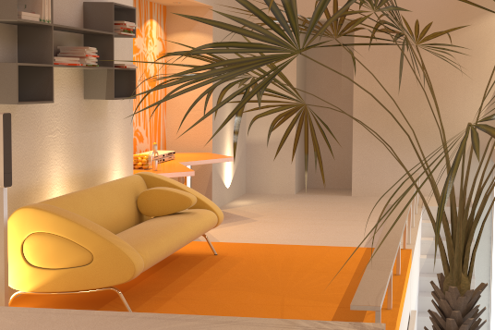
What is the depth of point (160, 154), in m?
9.273
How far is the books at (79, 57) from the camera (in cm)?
622.9
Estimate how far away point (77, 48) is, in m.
6.216
